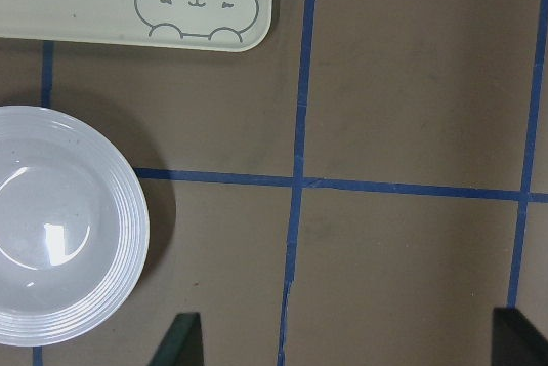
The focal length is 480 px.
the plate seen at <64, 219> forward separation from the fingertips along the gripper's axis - 29.5 cm
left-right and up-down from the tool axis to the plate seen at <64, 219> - left by 24.9 cm, down by 4.4 cm
